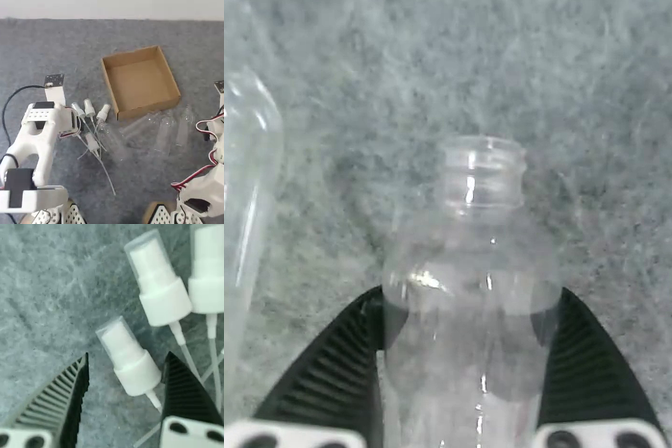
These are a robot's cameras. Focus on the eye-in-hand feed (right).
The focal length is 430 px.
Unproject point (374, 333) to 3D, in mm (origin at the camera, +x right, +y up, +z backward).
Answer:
(-18, -28, -111)

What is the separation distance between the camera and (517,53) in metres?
0.102

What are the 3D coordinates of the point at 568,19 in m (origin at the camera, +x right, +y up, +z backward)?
(0.028, 0.047, -0.099)

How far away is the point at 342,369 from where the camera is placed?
0.096 metres

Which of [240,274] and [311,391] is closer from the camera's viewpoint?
[311,391]

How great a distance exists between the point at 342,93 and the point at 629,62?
0.070m

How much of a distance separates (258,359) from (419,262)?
64mm

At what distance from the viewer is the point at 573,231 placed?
0.118 meters

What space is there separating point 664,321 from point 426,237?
3.00 inches

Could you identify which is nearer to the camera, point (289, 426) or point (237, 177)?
point (289, 426)

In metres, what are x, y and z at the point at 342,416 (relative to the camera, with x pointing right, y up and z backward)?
(-0.020, -0.037, -0.084)

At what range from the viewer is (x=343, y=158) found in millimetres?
115

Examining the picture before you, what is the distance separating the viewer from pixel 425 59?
10.5 centimetres

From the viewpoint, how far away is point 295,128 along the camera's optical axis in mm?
113

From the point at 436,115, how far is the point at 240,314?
83mm

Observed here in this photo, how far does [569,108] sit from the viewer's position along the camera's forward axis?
0.347 feet

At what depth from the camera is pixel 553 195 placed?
114 millimetres

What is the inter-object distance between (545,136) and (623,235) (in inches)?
1.41

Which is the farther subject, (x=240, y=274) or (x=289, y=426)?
(x=240, y=274)

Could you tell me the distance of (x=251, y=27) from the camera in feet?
0.345

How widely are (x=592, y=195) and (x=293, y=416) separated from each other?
0.086 m
